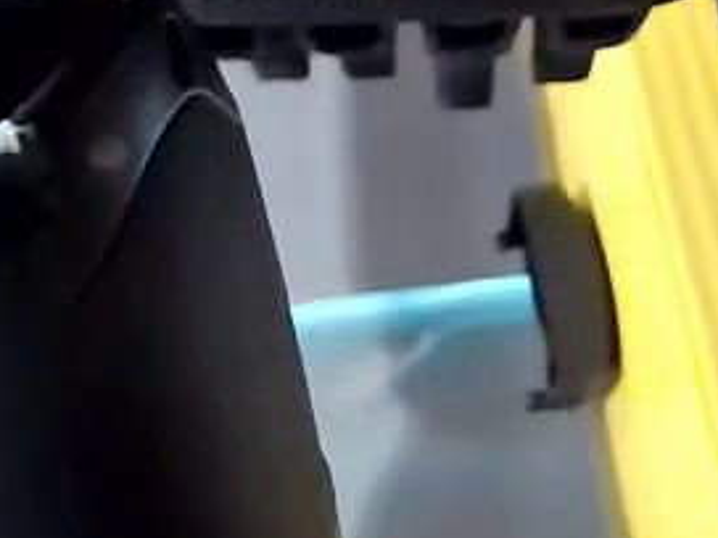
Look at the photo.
measured depth of the surface at [289, 420] = 8 cm
the surface at [104, 69] camera distance = 6 cm
estimated depth of the surface at [241, 338] = 7 cm
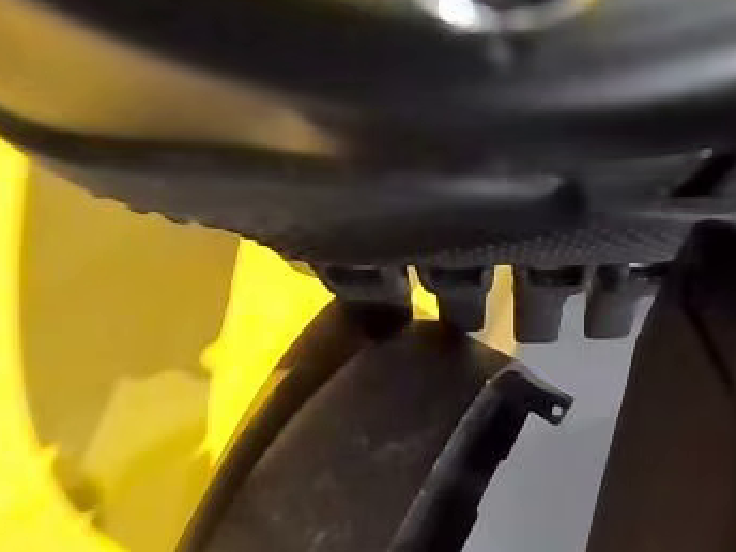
measured depth of the surface at [668, 388] = 6 cm
the surface at [709, 388] camera distance = 5 cm
estimated depth of the surface at [24, 240] = 10 cm
